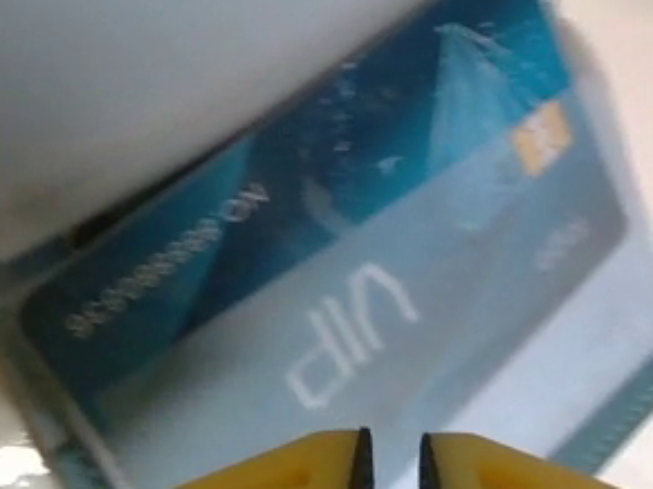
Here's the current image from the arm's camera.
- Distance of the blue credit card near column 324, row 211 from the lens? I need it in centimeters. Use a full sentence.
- The blue credit card near column 324, row 211 appears at a camera distance of 11.7 cm.
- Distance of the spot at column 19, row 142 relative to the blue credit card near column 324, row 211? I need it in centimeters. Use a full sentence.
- Between the blue credit card near column 324, row 211 and the spot at column 19, row 142, the distance is 3.8 cm.
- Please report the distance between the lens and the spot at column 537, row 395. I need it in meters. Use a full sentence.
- The spot at column 537, row 395 lies at roughly 0.148 m from the camera.
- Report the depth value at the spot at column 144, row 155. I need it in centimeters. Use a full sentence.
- Seen from the camera, the spot at column 144, row 155 lies at a depth of 11.4 cm.
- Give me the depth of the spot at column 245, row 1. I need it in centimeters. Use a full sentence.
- In camera coordinates, the spot at column 245, row 1 has a depth of 11.8 cm.
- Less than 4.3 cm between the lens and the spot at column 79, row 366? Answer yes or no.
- no
